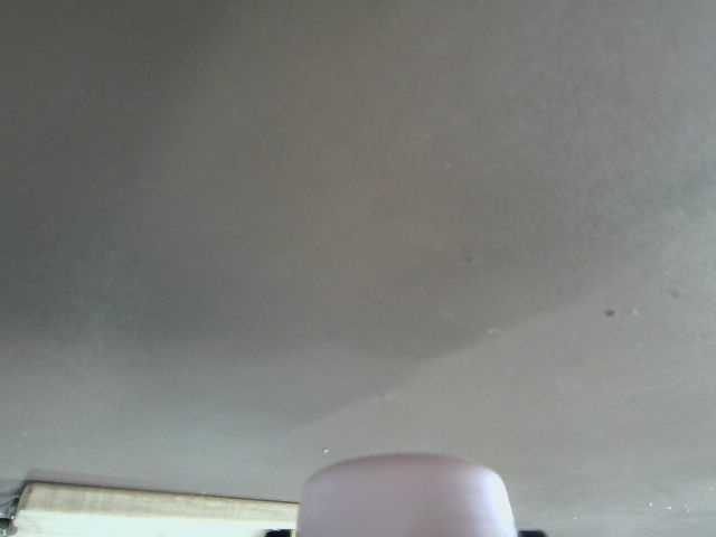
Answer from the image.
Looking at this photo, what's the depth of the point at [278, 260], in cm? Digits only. 12.5
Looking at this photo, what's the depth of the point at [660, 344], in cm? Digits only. 17.1
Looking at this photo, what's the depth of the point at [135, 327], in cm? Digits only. 15.4
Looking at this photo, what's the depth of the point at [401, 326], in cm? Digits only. 15.6
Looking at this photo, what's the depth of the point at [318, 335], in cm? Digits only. 16.1
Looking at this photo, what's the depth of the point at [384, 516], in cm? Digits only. 11.5
